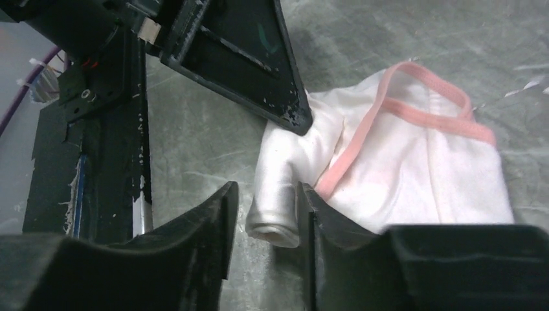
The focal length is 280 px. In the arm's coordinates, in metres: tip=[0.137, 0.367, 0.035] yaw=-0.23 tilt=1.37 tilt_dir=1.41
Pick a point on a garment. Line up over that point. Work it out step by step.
Garment: pixel (395, 155)
Spot straight below the gripper: (268, 189)
Offset right in the picture ≈ 0.067 m
Offset up in the picture ≈ 0.020 m
Picture right, in the arm's axes = (cos(yaw), sin(yaw)) = (cos(-0.23), sin(-0.23)) = (0.974, -0.228)
Picture up, in the arm's axes = (-sin(yaw), cos(yaw)) = (0.228, 0.974)
Move = offset right × picture right + offset up × picture up = 0.067 × (0.974, -0.228) + 0.020 × (0.228, 0.974) = (0.070, 0.004) m
Goal = tip + move = (0.137, 0.367) + (0.070, 0.004) = (0.207, 0.371) m
Distance to move = √(0.070² + 0.004²) = 0.070 m
Lined up before moving (within 0.02 m)? 0.070 ≥ 0.02, so no
